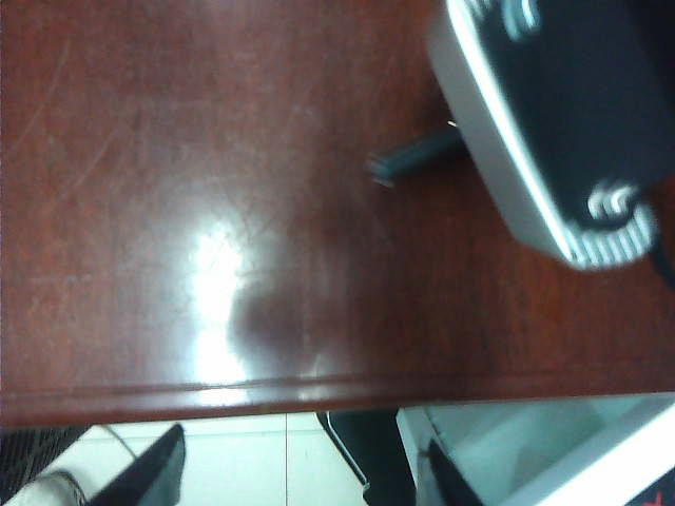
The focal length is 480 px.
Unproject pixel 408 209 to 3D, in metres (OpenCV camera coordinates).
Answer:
(0.030, -0.022, 0.231)

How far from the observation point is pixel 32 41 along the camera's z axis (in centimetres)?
21.6

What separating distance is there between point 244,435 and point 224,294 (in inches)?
35.58

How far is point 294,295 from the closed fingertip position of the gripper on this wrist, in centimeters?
13.5

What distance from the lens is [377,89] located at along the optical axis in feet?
0.747

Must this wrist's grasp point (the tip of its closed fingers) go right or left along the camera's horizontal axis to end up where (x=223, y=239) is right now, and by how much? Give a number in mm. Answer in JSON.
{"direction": "left", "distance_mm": 49}

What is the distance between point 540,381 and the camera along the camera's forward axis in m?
0.239

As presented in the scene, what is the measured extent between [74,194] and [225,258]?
0.073 meters

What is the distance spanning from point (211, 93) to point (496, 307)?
0.557 ft

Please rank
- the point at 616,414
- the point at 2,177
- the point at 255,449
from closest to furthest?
the point at 2,177, the point at 616,414, the point at 255,449

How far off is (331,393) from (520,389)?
0.307 ft

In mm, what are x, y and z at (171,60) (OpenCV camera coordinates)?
(-80, -89, 221)

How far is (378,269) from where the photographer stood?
0.756ft

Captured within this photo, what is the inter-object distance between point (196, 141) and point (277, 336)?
3.88 inches

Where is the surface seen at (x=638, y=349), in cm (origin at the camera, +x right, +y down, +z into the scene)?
(14.7, 4.8, 24.3)

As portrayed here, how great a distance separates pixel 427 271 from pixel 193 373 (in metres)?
0.121

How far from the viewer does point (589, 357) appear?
0.241 m

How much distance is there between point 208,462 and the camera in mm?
1029

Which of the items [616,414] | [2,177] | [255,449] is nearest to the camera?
[2,177]

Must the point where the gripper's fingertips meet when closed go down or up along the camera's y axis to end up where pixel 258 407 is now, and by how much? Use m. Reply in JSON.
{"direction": "down", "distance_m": 0.034}

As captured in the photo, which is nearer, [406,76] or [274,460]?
[406,76]

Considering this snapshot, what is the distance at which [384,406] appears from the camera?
0.763ft

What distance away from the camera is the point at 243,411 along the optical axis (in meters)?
0.224

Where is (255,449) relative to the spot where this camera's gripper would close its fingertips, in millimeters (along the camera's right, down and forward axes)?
(-186, 384, 941)

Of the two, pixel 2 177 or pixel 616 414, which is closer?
pixel 2 177

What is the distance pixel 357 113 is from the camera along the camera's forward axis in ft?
0.745
